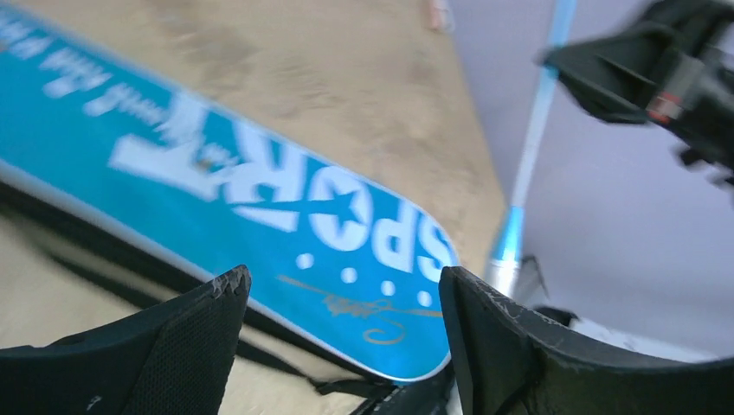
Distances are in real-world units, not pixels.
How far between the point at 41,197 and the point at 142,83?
125 millimetres

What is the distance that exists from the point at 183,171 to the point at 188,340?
255 mm

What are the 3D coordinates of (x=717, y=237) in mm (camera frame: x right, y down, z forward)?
(564, 43, 602)

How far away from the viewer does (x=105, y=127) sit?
27.9cm

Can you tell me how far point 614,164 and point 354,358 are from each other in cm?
58.7

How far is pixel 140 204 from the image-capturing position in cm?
28.2

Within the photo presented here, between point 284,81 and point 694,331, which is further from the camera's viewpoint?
point 694,331

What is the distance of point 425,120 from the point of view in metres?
0.64

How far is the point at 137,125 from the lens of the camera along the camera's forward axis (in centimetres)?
29.7

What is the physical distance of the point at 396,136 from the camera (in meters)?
0.58

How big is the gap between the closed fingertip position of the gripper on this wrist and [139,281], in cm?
24.2

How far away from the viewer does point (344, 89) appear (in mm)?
519

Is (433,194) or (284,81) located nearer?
(284,81)

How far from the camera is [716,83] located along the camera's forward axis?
0.28 metres

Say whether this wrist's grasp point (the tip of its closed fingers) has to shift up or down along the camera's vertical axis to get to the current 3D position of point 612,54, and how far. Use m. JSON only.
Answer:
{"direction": "up", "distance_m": 0.142}

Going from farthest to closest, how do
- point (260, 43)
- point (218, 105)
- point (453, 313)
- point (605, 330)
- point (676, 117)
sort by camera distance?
point (605, 330), point (260, 43), point (218, 105), point (676, 117), point (453, 313)

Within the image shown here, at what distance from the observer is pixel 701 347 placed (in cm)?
65.1

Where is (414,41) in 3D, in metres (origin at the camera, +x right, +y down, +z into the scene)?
(0.075, -0.307, 0.671)

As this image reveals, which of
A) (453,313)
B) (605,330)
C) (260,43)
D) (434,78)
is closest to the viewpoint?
(453,313)

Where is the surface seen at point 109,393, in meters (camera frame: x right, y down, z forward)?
(-0.049, 0.034, 0.069)

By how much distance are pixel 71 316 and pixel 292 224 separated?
193 millimetres

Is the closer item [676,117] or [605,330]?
[676,117]

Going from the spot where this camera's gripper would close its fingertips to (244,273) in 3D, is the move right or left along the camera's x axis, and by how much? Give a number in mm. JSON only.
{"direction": "left", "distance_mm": 41}

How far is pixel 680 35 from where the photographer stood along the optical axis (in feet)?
0.88

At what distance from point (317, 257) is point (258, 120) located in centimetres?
16.6

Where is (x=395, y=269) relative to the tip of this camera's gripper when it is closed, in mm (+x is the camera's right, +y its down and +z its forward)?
(38, 51, 339)

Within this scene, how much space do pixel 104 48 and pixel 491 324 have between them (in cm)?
38.7
